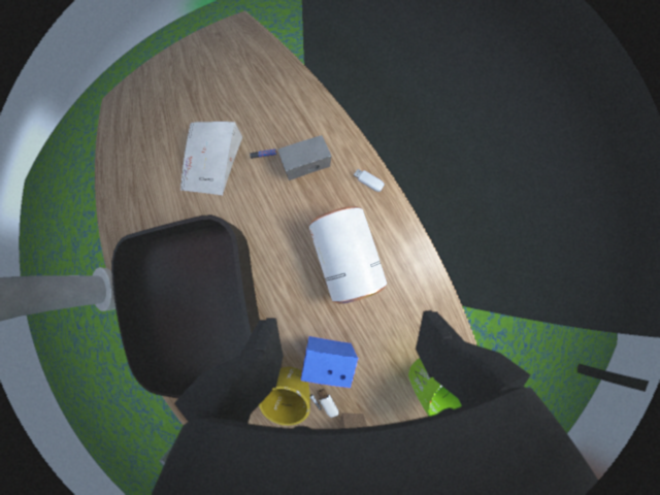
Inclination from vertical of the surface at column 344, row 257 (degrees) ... 75
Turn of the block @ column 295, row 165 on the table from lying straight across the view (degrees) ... 21
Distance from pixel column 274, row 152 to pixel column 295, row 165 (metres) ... 0.061
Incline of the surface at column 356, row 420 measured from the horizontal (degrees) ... 90
